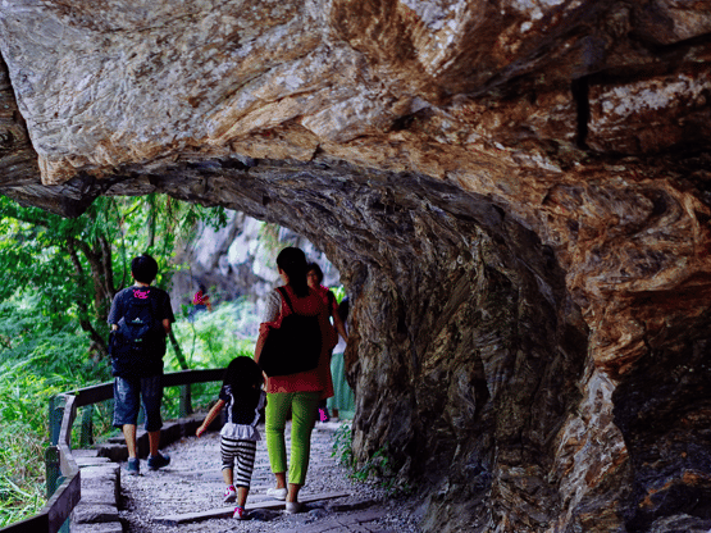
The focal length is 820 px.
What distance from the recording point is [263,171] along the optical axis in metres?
6.02

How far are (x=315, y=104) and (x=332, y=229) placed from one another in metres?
3.30

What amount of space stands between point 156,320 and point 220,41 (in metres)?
3.32

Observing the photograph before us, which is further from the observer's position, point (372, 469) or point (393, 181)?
point (372, 469)

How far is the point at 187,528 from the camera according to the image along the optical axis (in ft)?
19.7

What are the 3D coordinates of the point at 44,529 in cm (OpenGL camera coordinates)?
(-132, -112, -335)

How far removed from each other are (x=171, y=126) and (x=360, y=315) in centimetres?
414

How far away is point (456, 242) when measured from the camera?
6.34m

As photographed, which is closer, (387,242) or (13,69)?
(13,69)

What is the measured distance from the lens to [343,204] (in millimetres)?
6855

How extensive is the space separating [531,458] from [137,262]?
12.1ft

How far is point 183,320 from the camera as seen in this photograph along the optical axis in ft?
50.2

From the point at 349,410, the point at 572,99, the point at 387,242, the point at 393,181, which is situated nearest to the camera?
the point at 572,99

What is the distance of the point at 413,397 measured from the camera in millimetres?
7264

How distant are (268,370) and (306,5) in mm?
2913

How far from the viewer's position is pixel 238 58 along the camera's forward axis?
440 cm

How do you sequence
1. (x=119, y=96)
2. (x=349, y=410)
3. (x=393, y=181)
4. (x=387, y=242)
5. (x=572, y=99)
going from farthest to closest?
(x=349, y=410) > (x=387, y=242) > (x=393, y=181) > (x=119, y=96) > (x=572, y=99)

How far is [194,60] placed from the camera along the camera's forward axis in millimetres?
4472

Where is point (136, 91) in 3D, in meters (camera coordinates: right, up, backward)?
(-1.27, 1.02, -4.66)

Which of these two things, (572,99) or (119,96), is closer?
(572,99)

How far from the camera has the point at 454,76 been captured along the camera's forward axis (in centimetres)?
375

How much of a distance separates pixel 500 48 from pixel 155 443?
5.42 meters

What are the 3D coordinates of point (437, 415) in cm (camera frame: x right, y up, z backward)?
(66, -123, -683)
